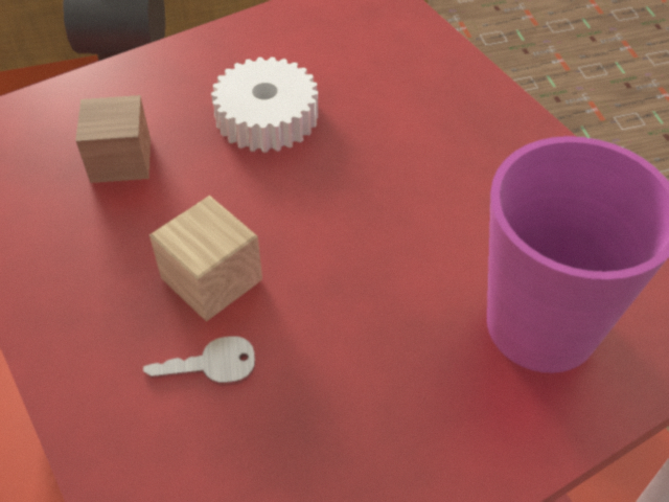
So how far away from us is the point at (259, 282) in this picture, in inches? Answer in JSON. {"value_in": 14.2}
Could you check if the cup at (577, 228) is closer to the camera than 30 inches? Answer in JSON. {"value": true}
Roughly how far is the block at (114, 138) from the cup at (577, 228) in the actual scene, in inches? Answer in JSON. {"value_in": 8.1}
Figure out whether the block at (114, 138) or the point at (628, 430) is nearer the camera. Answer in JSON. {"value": "point at (628, 430)"}
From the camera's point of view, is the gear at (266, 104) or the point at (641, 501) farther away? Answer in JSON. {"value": "point at (641, 501)"}
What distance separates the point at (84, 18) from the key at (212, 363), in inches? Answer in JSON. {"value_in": 20.0}
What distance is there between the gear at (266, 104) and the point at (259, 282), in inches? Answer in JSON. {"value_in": 3.8}
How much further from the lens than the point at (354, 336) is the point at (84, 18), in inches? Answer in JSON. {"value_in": 15.5}
